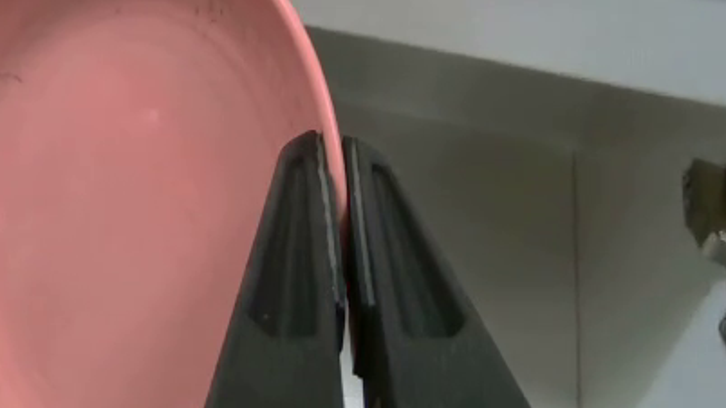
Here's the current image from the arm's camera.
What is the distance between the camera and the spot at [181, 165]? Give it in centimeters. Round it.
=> Somewhere near 16 centimeters.
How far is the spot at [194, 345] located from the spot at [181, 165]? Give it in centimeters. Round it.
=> It's about 5 centimeters.
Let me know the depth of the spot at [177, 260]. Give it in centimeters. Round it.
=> Depth: 16 centimeters.
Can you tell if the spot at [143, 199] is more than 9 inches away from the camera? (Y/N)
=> N
